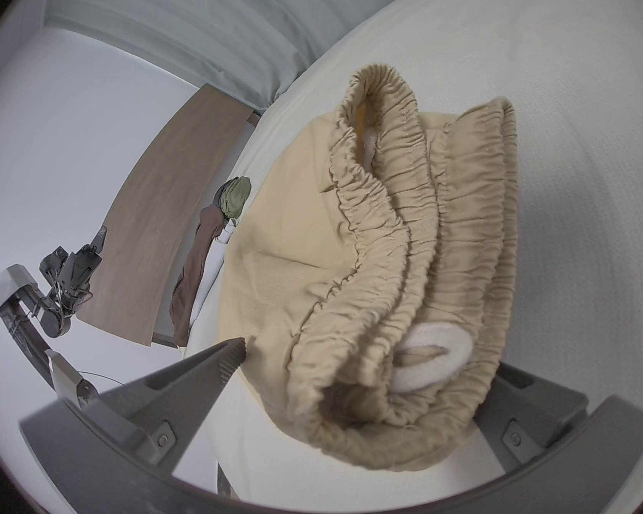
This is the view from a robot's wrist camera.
<question>What distance separates the point at (222, 99) from the camera (mm)?</question>
<answer>about 1004 millimetres</answer>
<question>Tell me the distance between the camera and the point at (200, 167). Answer in mm.</question>
<answer>about 931 millimetres</answer>
<question>From the camera's point of view, how much farther is the point at (227, 148) than the point at (430, 72) (mm)?</question>
<answer>about 913 millimetres</answer>
<question>Report the point-to-point distance between the point at (309, 69) and the point at (430, 72). Answer in mm.</question>
<answer>about 1025 millimetres</answer>
